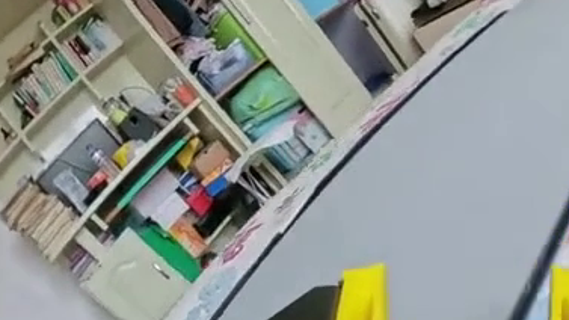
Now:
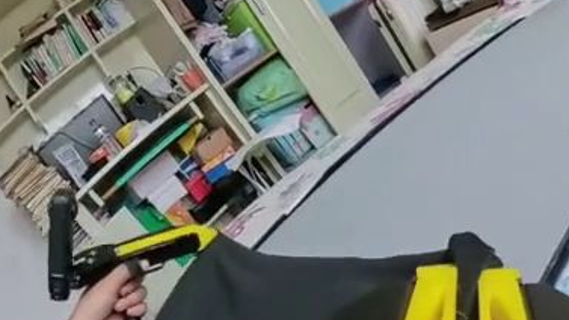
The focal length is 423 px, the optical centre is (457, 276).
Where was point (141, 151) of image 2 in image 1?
[139, 171]
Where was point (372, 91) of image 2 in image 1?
[364, 90]
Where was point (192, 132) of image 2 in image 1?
[189, 147]
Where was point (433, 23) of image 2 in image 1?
[420, 19]
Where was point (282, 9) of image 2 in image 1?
[268, 17]
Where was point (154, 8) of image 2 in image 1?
[140, 27]
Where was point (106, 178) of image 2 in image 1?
[107, 201]
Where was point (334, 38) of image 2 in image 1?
[322, 41]
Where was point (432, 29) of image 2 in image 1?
[419, 25]
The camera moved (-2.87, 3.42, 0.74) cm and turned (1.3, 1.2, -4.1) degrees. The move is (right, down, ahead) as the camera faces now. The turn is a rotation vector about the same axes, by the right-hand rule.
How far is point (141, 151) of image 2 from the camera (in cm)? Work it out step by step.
In image 1: (139, 171)
Lens distortion: too large to triangulate
Depth ≈ 300.4 cm
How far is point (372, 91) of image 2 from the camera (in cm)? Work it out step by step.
In image 1: (364, 90)
Lens distortion: too large to triangulate
Depth ≈ 418.9 cm
